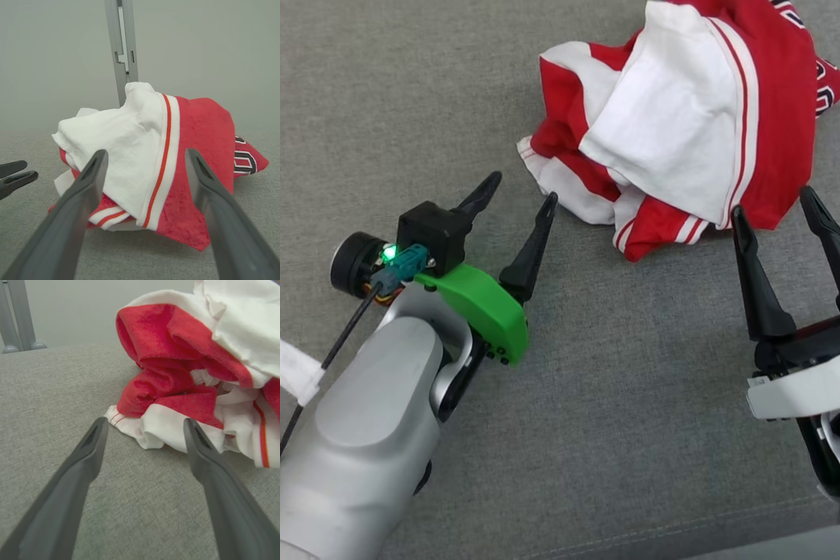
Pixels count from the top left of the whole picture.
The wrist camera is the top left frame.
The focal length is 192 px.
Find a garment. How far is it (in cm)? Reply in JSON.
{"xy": [158, 155], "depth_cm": 16.4}
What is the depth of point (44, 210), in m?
0.23
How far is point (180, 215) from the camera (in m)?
0.16
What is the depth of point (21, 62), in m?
0.69
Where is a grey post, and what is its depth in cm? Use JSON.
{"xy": [122, 46], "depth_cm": 60.7}
